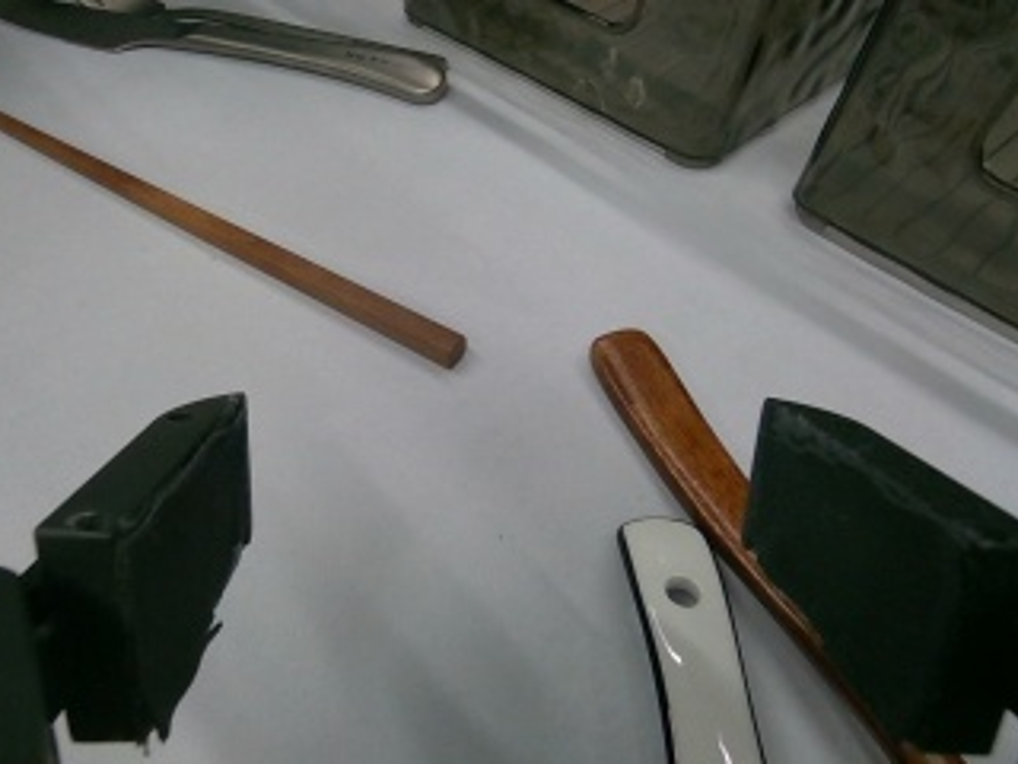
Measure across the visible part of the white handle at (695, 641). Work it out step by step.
True size ~ 1.6 cm
Edges: (650, 652), (737, 632)
Size in the image = sqrt((737 - 650)**2 + (652 - 632)**2) = 89 px
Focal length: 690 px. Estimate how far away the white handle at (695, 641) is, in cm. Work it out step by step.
Depth = focal length * true size / size in the image = 690 * 1.6 / 89 = 12.4 cm
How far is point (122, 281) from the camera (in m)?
0.19
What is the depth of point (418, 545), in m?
0.14
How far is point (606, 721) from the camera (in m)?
0.12
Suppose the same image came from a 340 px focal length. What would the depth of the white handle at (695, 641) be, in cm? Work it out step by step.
Depth = focal length * true size / size in the image = 340 * 1.6 / 89 = 6.1 cm
